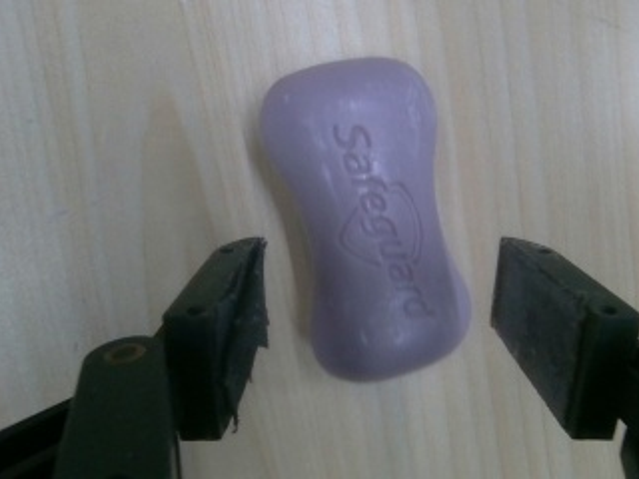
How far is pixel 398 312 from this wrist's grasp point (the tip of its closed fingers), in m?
0.026

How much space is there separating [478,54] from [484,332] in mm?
107

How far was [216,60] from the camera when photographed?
14.0 cm

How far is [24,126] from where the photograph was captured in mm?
132

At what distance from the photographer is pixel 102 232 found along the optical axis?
0.457ft

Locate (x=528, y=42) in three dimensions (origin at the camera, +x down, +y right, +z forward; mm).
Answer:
(-75, 79, 160)

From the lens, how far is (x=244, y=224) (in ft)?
0.484

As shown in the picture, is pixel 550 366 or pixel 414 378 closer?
pixel 550 366

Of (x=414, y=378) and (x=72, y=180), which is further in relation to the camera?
(x=414, y=378)

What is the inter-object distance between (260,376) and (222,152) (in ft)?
0.257

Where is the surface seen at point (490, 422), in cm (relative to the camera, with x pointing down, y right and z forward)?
(7.6, 7.1, 17.6)

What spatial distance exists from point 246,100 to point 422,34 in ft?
0.218

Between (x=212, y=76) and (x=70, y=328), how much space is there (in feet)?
0.301

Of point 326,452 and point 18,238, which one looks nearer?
point 18,238

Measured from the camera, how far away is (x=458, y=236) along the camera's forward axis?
6.44 inches

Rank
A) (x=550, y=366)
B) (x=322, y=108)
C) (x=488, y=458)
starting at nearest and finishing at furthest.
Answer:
(x=550, y=366) < (x=322, y=108) < (x=488, y=458)

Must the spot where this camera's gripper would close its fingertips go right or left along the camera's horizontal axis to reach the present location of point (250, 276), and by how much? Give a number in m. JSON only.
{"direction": "left", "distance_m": 0.029}

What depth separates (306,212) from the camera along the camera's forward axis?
134mm

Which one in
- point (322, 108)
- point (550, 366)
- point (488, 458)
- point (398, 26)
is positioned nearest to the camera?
point (550, 366)

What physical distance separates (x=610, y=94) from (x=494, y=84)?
53 millimetres

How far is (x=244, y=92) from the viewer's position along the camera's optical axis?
14.3cm

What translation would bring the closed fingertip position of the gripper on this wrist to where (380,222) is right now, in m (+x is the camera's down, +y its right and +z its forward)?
(-0.012, 0.004, 0.017)

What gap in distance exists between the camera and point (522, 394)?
0.178 metres

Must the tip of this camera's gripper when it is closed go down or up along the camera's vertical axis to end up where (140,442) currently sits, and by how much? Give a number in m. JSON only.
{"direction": "down", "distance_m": 0.017}

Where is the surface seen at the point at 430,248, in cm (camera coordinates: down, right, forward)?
(0.3, 3.5, 13.5)

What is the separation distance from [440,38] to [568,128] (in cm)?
6.4

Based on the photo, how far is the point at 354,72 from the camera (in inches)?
5.18
